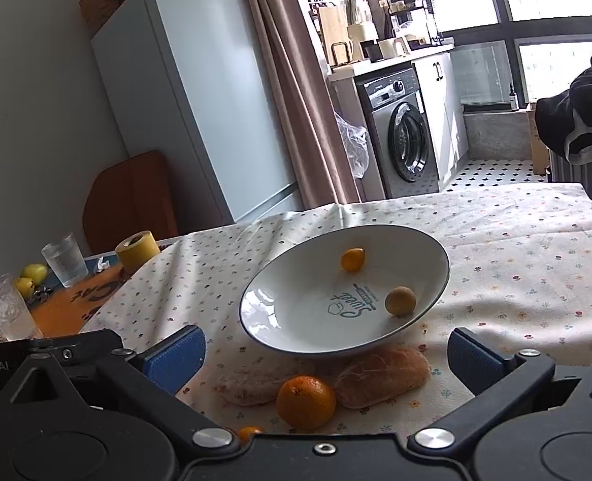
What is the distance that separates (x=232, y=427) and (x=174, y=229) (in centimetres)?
99.5

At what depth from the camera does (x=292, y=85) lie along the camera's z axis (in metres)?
1.262

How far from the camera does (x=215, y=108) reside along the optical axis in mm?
1117

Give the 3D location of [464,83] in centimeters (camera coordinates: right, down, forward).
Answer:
(128.0, -121.3, 252.5)

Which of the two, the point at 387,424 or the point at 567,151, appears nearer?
the point at 387,424

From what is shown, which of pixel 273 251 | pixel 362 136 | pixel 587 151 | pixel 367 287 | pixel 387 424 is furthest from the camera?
pixel 362 136

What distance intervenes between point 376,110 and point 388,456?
181.6 cm

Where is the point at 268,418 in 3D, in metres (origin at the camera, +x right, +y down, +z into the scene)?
(-0.024, 0.143, 0.280)

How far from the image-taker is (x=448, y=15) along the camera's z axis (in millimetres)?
2310

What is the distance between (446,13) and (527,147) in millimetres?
1171

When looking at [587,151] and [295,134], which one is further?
[295,134]

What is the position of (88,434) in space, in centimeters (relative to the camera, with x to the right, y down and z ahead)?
(-3.8, 3.4, 5.3)

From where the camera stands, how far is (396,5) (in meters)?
2.381

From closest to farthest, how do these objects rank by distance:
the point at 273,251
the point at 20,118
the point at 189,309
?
the point at 189,309 → the point at 273,251 → the point at 20,118

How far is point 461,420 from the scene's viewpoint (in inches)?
2.34

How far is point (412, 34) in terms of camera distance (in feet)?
7.833

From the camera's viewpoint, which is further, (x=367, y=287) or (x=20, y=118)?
(x=20, y=118)

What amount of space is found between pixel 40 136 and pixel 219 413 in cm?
134.9

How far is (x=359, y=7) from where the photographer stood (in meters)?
2.339

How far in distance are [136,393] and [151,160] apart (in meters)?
1.292

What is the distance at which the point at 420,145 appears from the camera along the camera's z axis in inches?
79.92

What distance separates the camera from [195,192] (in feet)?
4.024

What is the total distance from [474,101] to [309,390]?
292.1 centimetres
